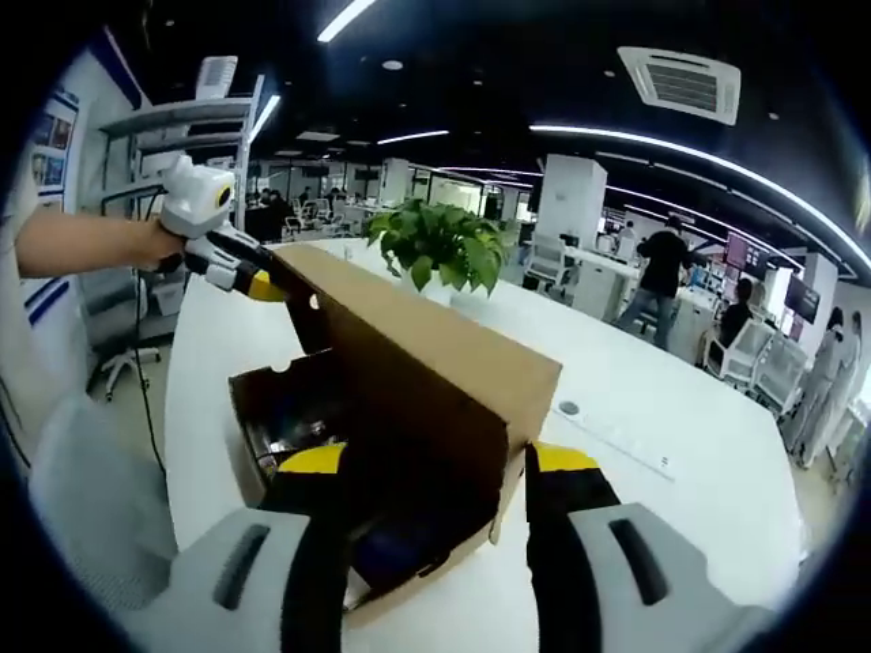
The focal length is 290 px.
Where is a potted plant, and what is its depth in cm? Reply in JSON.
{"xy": [445, 248], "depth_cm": 64.6}
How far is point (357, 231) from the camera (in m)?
5.654
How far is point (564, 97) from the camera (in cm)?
239.0
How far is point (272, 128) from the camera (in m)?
4.206
